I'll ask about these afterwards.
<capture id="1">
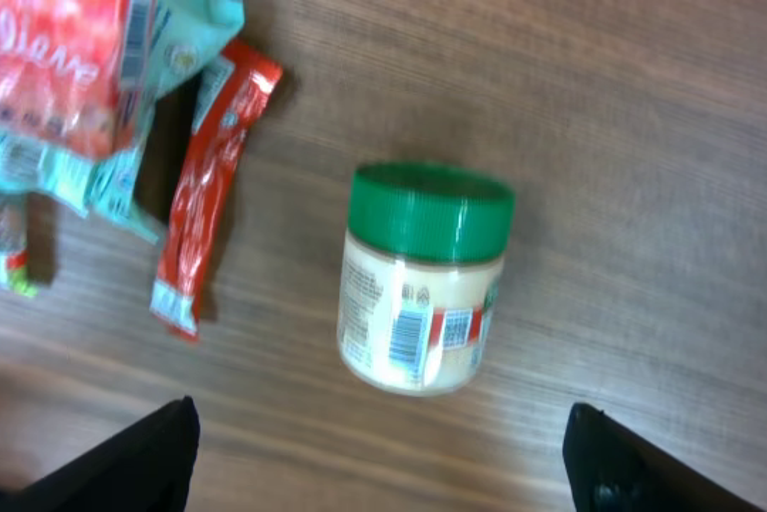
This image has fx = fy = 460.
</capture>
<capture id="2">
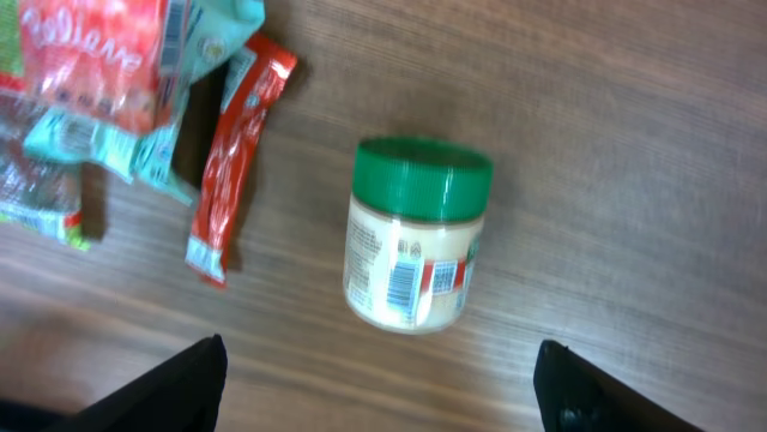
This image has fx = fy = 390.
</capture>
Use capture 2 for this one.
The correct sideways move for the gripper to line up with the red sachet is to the left.
